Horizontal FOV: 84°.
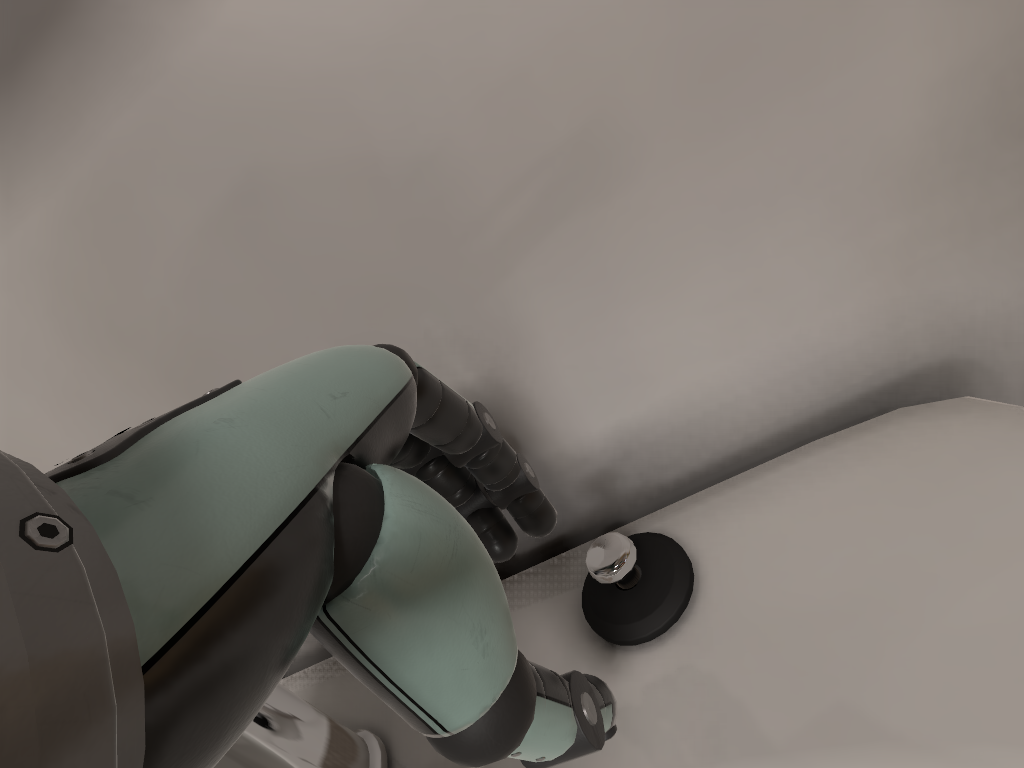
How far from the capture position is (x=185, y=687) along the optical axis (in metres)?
0.055

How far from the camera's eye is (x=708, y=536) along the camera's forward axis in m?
0.225

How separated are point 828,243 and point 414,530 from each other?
0.186 m

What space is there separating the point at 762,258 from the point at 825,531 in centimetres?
9.9

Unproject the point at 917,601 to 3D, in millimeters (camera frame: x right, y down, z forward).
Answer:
(118, 63, 165)

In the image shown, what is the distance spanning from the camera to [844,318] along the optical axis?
8.54 inches

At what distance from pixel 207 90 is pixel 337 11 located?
0.050m

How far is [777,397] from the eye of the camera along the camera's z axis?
0.236 m

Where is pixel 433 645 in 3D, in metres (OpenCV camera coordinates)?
(-0.012, 0.041, 0.089)

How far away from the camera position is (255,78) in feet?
0.593

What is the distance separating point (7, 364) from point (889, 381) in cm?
36.7

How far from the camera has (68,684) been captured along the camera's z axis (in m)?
0.043

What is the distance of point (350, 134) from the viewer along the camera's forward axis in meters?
0.189

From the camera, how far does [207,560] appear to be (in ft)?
0.199

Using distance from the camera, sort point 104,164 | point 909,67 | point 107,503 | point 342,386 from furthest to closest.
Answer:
point 104,164
point 909,67
point 342,386
point 107,503

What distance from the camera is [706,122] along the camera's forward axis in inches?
7.20

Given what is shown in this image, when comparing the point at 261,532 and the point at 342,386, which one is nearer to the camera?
the point at 261,532

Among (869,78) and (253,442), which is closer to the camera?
(253,442)

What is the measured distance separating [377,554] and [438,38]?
158mm

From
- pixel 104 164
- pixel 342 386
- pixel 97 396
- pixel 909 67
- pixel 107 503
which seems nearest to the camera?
pixel 107 503

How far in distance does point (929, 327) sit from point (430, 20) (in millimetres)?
209

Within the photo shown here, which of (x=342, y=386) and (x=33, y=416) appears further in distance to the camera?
(x=33, y=416)

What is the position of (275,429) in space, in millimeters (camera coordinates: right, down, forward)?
(-34, 7, 82)
